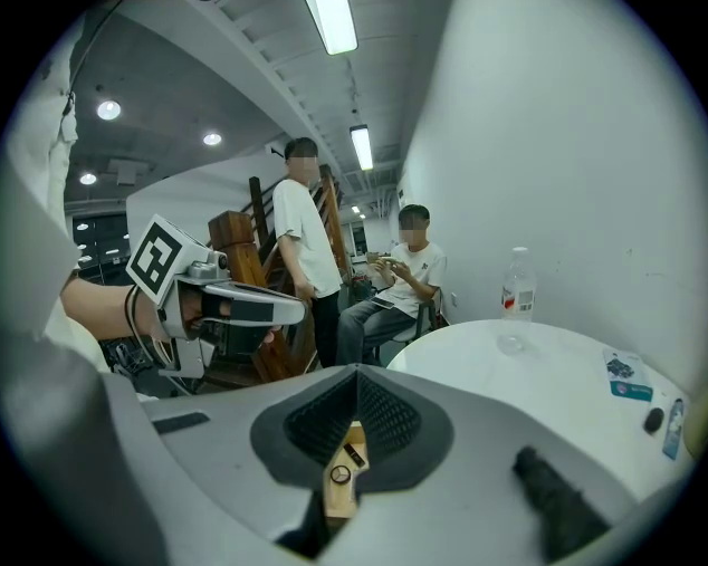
the spot at pixel [329, 227] depth value (m): 2.64
Euclidean distance the spot at pixel [490, 178] to the spot at pixel [391, 202] (m): 3.99
range to the spot at pixel [414, 278] (m): 1.03
Distance (the spot at pixel [329, 227], the spot at pixel [317, 404]) (m): 2.77
